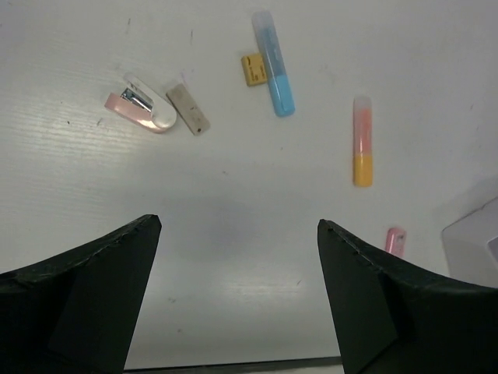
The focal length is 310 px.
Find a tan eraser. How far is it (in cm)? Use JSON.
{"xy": [251, 70], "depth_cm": 34.3}
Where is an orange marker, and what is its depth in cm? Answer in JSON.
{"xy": [362, 142], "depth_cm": 39.8}
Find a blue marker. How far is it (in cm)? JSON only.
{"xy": [274, 65], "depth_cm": 35.0}
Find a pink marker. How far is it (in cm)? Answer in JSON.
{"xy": [394, 240], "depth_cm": 44.6}
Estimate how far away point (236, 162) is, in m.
0.361
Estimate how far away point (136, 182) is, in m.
0.328
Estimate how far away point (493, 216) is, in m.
0.463
